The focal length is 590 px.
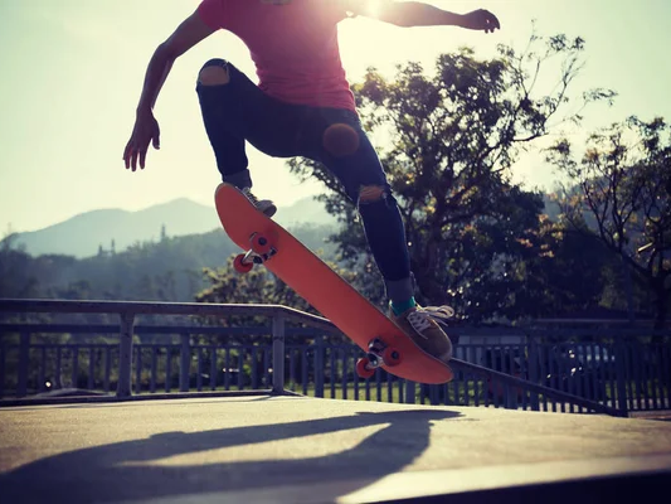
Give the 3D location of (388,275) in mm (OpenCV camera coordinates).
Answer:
(271, 119, 3007)

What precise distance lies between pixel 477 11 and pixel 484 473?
8.05 feet

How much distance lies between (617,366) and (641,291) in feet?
159

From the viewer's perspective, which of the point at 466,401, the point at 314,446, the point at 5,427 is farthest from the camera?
the point at 466,401

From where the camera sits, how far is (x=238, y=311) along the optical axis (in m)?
5.49

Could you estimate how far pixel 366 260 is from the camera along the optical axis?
3324 cm

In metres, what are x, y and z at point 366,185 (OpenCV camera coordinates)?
(0.16, -0.33, 2.92)

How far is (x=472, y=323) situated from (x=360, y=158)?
34.8 m

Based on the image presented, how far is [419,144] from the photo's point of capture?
2123 centimetres

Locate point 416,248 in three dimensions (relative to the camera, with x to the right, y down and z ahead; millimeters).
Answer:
(3056, -120, 22257)

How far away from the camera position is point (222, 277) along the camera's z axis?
4166cm

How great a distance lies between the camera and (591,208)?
89.0 feet

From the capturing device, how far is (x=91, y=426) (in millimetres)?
2186

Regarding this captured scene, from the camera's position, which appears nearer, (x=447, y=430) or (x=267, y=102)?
(x=447, y=430)

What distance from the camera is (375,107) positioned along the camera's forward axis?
21.5 m

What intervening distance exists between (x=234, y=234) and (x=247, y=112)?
2.41 ft

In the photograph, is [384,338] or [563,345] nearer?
[384,338]

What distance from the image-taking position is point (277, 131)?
9.93 feet

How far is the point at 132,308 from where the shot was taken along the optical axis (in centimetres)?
493

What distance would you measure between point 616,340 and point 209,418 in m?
9.91

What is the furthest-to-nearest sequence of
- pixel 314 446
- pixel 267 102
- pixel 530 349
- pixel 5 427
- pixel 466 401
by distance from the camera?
pixel 530 349, pixel 466 401, pixel 267 102, pixel 5 427, pixel 314 446

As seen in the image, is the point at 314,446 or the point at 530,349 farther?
the point at 530,349

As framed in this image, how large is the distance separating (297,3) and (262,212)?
1096mm
